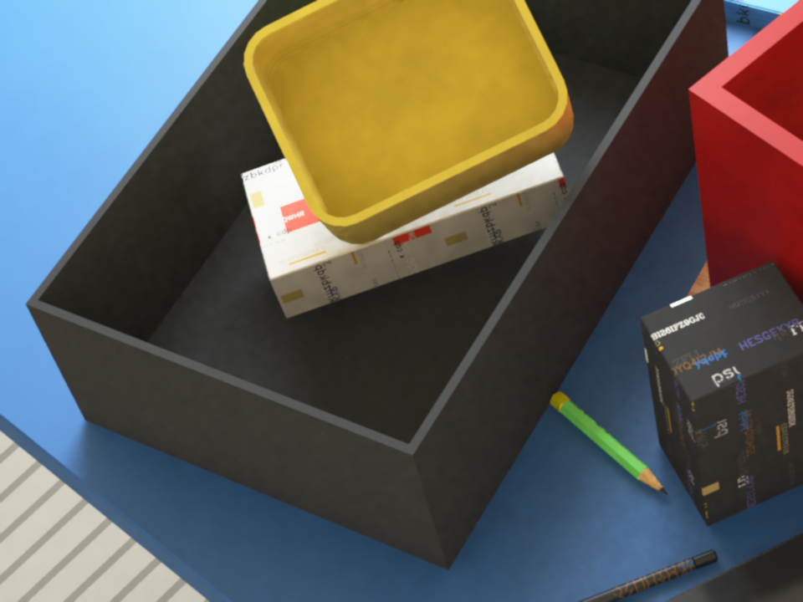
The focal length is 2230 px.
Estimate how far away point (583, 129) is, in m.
1.444
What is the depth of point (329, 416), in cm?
119.7
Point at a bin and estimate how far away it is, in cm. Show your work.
Location: (406, 104)
Edges: (283, 151), (537, 27)
Size in pixels = sqrt((537 - 283)^2 + (151 - 27)^2) = 283 px
Physical size: about 16.0 cm
Depth = focal length * physical size / size in pixels = 2230 * 16.0 / 283 = 126.1 cm
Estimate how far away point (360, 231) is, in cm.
128.1
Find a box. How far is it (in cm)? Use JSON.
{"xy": [730, 390], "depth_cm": 116.2}
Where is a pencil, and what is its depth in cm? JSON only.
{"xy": [605, 441], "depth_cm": 128.9}
